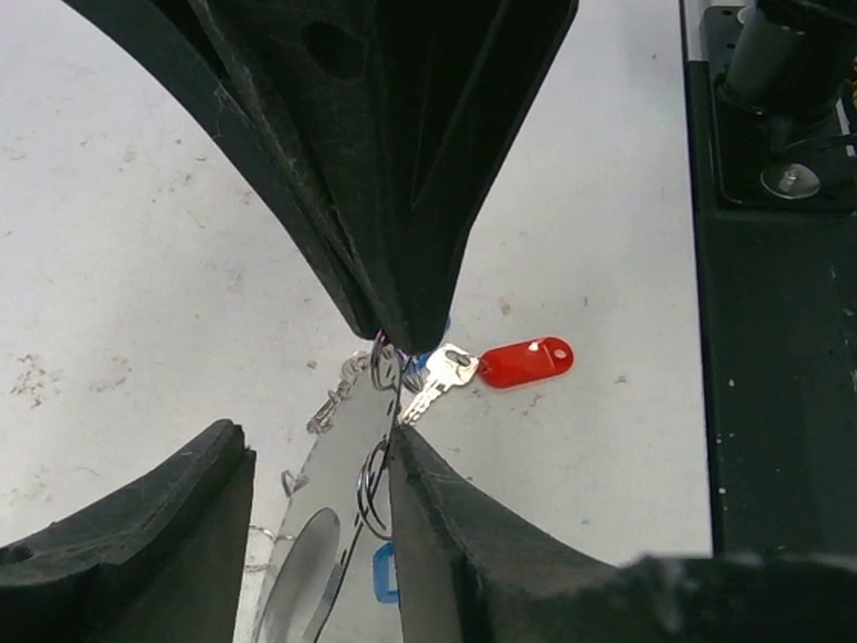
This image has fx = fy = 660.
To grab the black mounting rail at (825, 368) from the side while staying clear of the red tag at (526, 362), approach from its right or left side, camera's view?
right

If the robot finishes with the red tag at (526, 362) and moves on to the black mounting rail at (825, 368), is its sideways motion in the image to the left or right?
right

